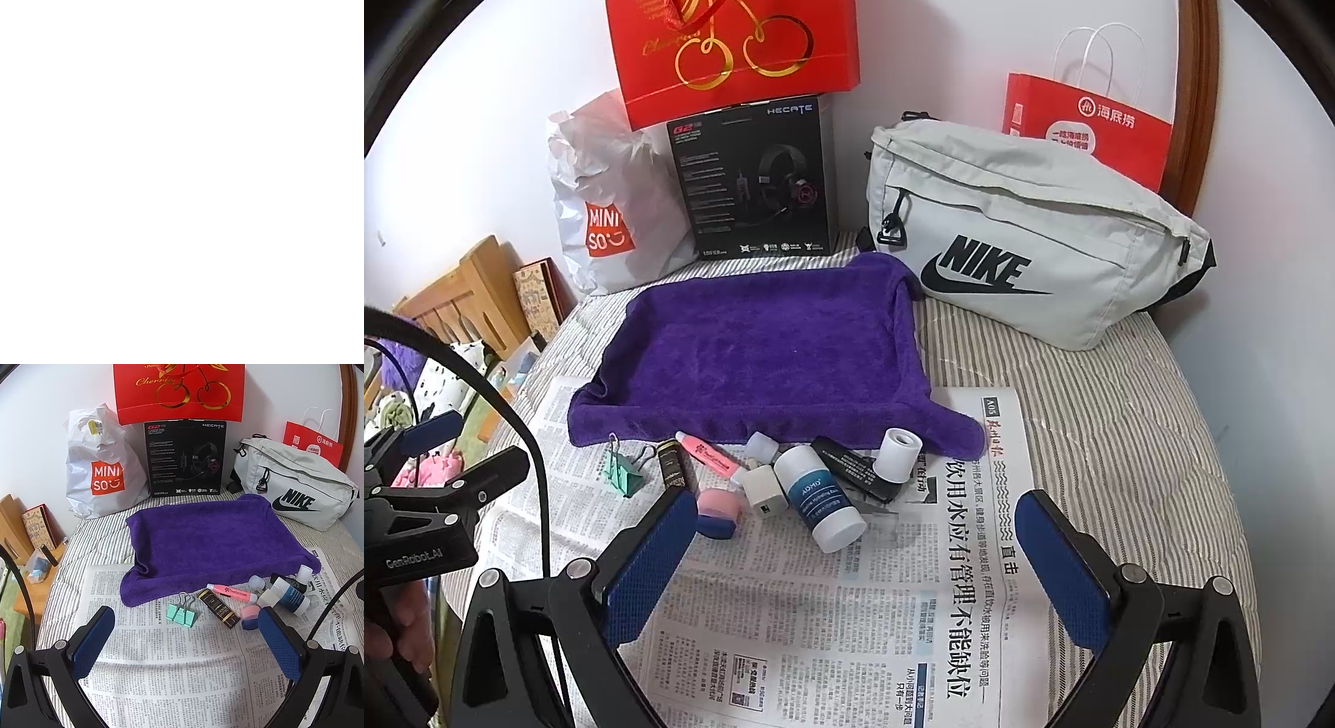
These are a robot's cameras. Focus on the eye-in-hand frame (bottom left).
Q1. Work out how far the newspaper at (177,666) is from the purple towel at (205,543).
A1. ~24.2 centimeters.

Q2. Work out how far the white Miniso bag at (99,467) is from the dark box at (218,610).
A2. ~39.6 centimeters.

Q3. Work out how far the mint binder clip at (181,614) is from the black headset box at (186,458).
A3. ~38.5 centimeters.

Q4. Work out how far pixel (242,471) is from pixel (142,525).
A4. ~33.7 centimeters.

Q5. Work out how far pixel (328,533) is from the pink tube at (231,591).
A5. ~41.1 centimeters.

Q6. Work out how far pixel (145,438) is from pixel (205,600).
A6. ~40.2 centimeters.

